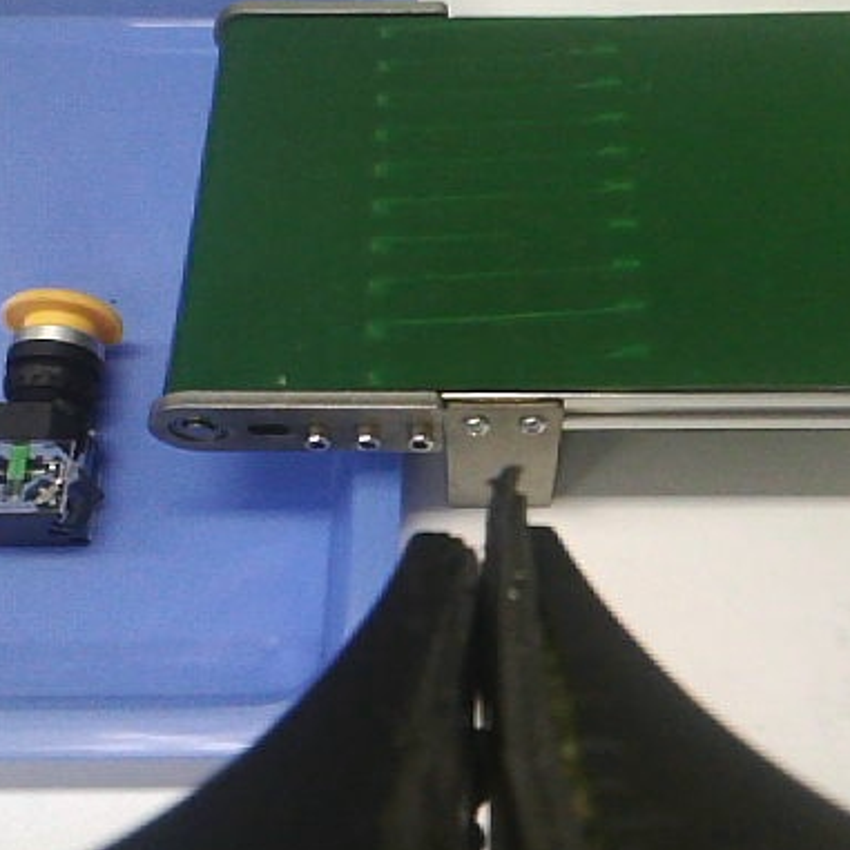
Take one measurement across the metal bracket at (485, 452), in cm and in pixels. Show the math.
Actual size ≈ 3.4 cm
Opposite edges: (445, 452), (558, 452)
Size in the image = 558 - 445 = 113 px
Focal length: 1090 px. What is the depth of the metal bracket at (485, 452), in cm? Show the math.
Depth = focal length * actual size / size in the image = 1090 * 3.4 / 113 = 32.8 cm
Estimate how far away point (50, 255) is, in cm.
41.1
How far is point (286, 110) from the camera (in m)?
0.36
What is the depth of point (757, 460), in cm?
37.1
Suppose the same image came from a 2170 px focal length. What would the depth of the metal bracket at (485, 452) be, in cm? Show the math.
Depth = focal length * actual size / size in the image = 2170 * 3.4 / 113 = 65.3 cm
